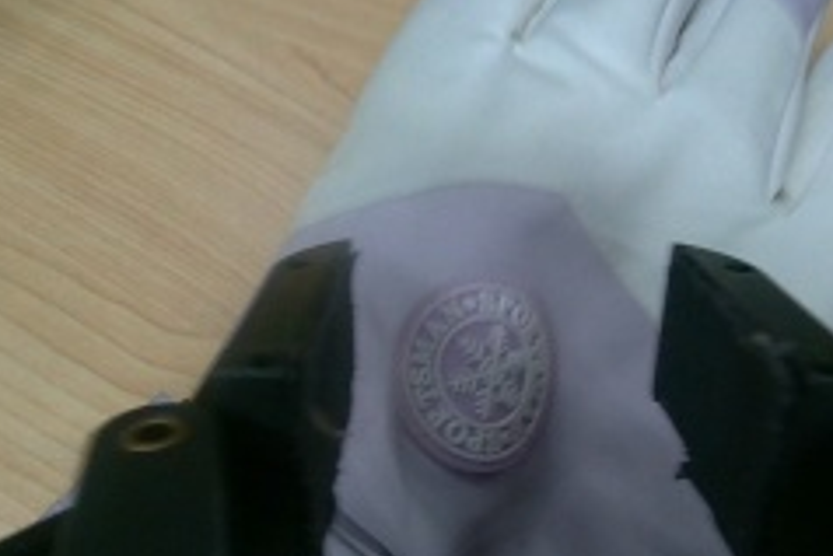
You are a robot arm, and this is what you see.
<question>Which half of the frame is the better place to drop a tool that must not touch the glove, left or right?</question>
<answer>left</answer>
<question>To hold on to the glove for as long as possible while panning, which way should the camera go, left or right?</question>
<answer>right</answer>
